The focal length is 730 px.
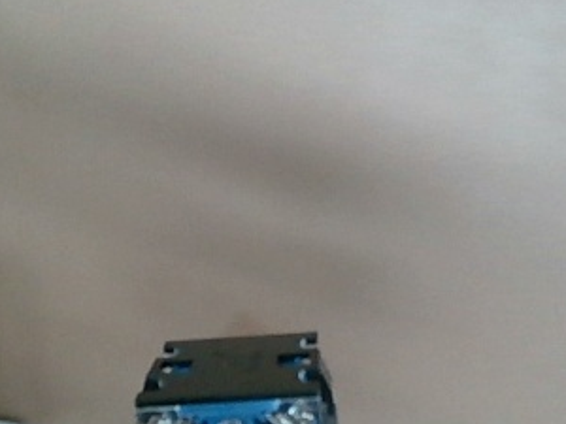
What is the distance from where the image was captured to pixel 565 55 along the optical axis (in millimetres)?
373

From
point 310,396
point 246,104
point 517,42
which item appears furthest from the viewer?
point 246,104

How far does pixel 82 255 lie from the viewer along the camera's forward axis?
42.9cm

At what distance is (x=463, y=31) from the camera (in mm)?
377

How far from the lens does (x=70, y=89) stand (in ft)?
1.345

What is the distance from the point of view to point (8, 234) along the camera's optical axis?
431 mm

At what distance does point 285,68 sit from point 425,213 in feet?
0.357

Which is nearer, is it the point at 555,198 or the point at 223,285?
the point at 555,198

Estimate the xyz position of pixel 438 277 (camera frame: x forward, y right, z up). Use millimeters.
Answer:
(404, 87, -37)

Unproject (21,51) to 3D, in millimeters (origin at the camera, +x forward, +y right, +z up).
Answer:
(410, -145, 89)

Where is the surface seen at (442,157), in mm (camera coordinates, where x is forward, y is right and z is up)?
(391, 85, 29)

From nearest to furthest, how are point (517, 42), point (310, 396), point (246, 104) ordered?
1. point (310, 396)
2. point (517, 42)
3. point (246, 104)

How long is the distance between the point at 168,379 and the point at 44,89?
31.7cm

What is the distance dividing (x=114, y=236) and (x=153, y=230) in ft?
0.079

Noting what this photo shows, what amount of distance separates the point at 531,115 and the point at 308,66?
120 mm

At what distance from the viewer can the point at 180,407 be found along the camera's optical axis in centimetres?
12.4

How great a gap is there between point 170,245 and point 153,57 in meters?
0.106

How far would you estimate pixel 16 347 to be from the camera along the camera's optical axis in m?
0.446

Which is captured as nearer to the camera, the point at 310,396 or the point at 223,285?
the point at 310,396

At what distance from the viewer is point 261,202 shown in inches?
16.09

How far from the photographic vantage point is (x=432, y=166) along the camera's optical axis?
0.393 meters

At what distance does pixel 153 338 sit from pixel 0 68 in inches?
6.94
